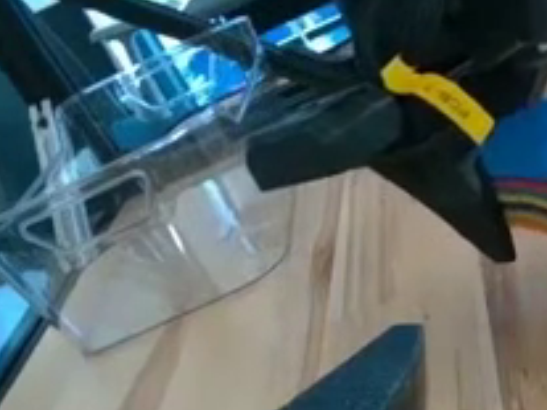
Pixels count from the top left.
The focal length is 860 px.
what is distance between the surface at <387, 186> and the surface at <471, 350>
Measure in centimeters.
20.8 centimeters

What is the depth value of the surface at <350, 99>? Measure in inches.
12.0 inches

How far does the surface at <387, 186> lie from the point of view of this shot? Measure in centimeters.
56.5 centimeters

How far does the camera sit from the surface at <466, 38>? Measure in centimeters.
32.5 centimeters

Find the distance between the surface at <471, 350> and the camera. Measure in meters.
0.372 meters

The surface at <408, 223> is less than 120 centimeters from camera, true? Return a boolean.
true

